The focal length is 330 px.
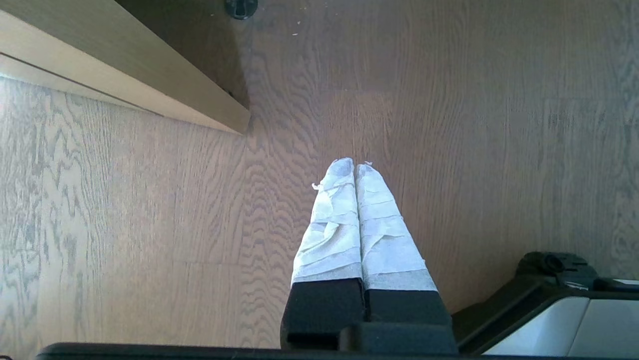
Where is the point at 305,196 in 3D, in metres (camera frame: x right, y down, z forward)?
(-0.029, 0.021, 0.594)

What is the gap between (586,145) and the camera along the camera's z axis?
1.913ft

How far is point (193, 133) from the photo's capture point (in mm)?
593

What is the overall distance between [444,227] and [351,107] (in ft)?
0.909

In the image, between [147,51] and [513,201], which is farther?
[513,201]

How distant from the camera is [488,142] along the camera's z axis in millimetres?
589

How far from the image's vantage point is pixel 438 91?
0.592 m

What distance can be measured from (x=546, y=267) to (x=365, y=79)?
428 mm

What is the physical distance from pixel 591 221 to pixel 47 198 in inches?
39.53

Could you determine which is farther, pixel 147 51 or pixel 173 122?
pixel 173 122

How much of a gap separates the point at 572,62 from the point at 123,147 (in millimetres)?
835

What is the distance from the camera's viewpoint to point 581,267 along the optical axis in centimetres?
48.9

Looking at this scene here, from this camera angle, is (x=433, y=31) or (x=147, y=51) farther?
(x=433, y=31)

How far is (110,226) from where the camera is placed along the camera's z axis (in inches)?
23.63

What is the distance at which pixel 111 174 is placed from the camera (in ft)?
1.959

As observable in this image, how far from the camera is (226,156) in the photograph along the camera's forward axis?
595 millimetres

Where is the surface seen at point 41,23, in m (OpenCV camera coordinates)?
(-0.158, -0.091, 0.182)

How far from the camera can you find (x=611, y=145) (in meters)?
0.582

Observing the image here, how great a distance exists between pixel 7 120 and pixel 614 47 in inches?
44.11

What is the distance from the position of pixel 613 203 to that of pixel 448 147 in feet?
1.025

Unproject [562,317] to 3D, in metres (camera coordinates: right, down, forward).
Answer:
(0.308, 0.169, 0.412)
